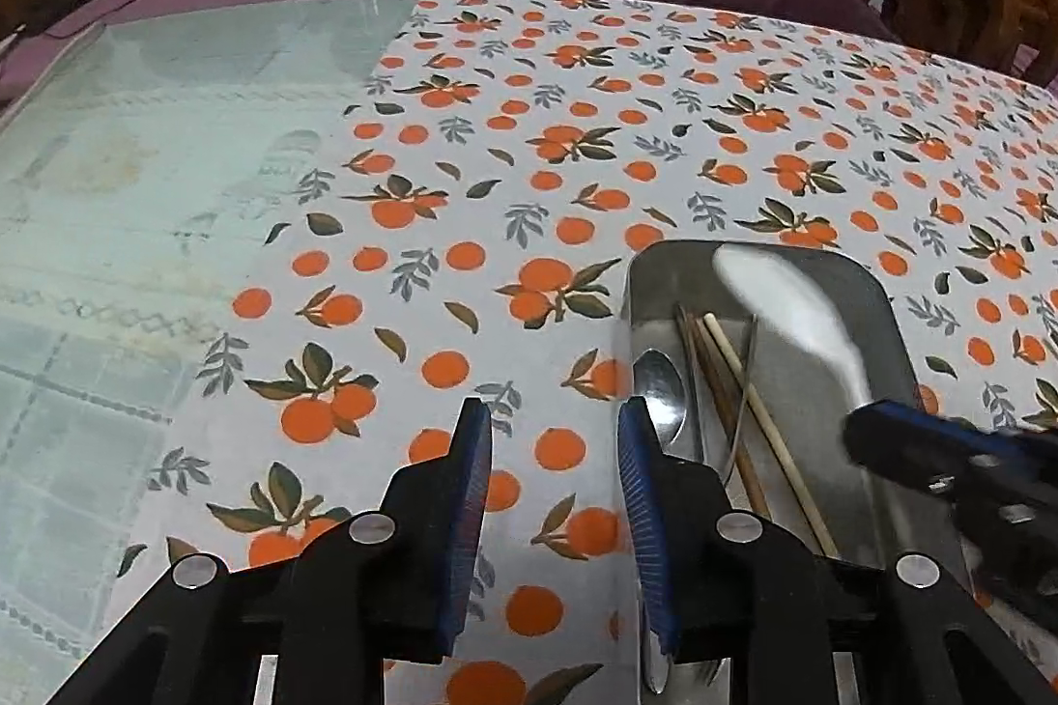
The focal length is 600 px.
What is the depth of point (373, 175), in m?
0.373
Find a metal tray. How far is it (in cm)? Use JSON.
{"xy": [876, 520], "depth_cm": 21.8}
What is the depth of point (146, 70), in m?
0.506
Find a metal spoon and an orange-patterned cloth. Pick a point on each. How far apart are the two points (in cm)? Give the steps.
Metal spoon: at (656, 380), depth ≈ 25.1 cm
Orange-patterned cloth: at (522, 140), depth ≈ 40.4 cm
Offset across the image ≈ 15.2 cm
Depth offset = 40.4 - 25.1 = 15.3 cm
Total distance = sqrt(offset across the image^2 + depth offset^2) = sqrt(15.2^2 + 15.3^2) = 21.6 cm
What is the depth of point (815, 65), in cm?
52.7
